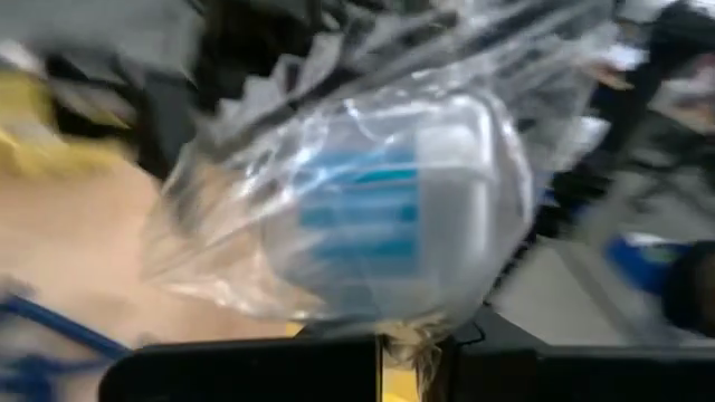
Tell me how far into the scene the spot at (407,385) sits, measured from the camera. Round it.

34 cm

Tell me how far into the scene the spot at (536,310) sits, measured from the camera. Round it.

172 cm

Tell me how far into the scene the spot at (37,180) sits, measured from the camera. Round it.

40 cm

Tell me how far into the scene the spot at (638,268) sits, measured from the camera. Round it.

231 cm

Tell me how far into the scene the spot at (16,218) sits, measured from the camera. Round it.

35 cm

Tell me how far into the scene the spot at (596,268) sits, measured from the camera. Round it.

229 cm

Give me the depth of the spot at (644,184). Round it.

328 cm

